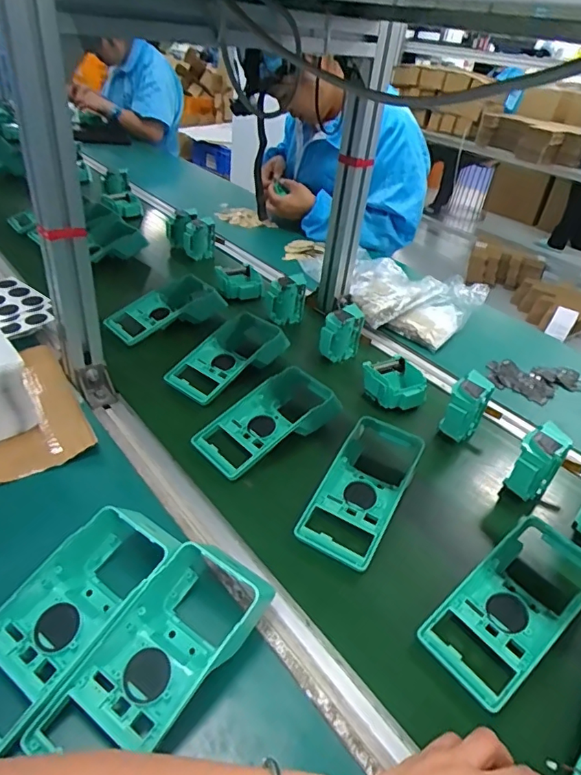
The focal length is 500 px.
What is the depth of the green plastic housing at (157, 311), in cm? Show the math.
Endpoints: (110, 332), (215, 290)
Physical size ≈ 18.3 cm
Size in the image = √((215 - 110)² + (332 - 290)²) = 113 px
Depth = focal length × physical size / size in the image = 500 × 18.3 / 113 = 81.0 cm
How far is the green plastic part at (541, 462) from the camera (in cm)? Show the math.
Endpoints: (557, 427), (515, 496)
Physical size ≈ 9.5 cm
Size in the image = √((557 - 515)² + (496 - 427)²) = 81 px
Depth = focal length × physical size / size in the image = 500 × 9.5 / 81 = 58.6 cm
